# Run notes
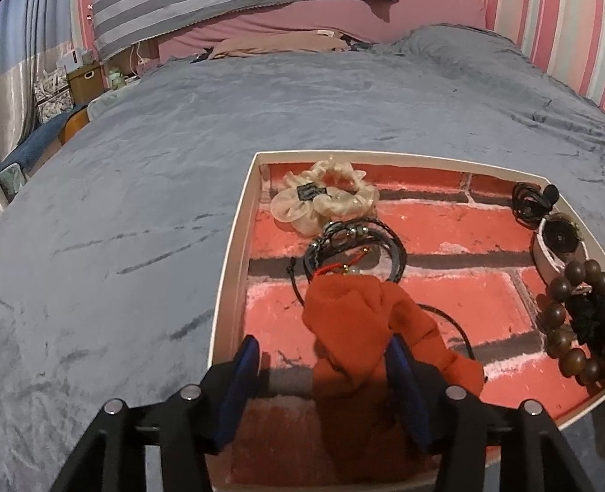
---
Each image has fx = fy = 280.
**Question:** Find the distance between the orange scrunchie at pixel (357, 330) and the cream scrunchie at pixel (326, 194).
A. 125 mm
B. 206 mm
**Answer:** A

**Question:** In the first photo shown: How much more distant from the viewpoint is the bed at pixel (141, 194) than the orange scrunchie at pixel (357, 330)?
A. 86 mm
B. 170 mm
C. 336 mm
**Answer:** B

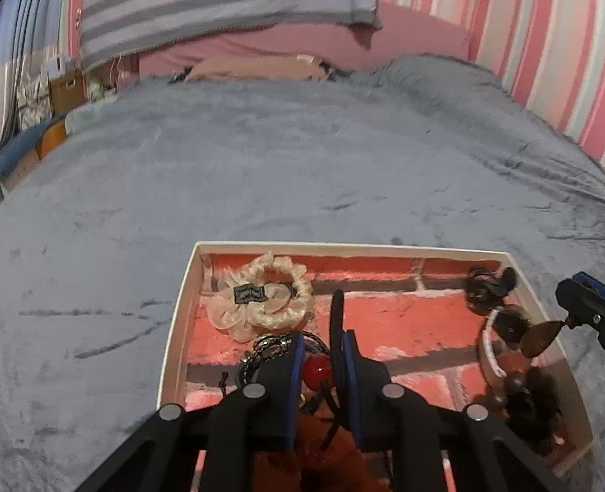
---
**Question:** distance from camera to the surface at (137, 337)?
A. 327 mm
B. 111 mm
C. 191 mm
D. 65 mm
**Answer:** C

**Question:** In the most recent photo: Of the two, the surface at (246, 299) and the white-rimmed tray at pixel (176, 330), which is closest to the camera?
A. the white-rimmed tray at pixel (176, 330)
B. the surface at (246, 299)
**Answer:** A

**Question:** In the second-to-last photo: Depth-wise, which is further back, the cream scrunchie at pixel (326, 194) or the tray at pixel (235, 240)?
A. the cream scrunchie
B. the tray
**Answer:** A

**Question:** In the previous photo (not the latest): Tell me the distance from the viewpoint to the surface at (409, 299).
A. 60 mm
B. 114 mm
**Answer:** B

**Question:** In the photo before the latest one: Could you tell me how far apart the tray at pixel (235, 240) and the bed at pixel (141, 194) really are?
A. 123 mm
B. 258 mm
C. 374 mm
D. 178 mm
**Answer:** D

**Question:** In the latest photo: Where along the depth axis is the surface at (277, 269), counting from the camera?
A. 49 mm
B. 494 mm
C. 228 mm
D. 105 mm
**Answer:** C

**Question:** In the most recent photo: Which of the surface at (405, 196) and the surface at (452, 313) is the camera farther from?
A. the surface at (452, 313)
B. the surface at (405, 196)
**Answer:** B

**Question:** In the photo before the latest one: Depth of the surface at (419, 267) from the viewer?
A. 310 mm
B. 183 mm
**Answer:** B

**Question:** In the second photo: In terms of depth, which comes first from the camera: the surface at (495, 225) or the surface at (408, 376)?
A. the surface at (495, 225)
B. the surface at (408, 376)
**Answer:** B

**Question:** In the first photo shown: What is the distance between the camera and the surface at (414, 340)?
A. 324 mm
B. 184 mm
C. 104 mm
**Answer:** C

